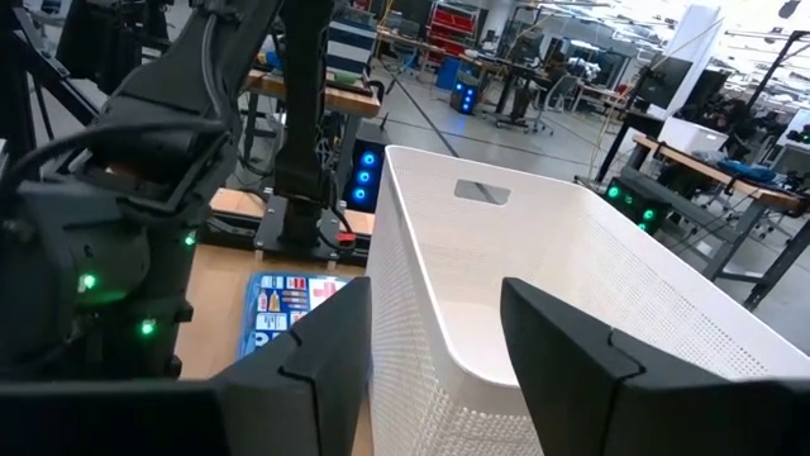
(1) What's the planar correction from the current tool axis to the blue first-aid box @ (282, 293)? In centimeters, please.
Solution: Left 14.9 cm; down 18.0 cm.
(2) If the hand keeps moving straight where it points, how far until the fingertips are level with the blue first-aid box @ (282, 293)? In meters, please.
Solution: 0.318 m.
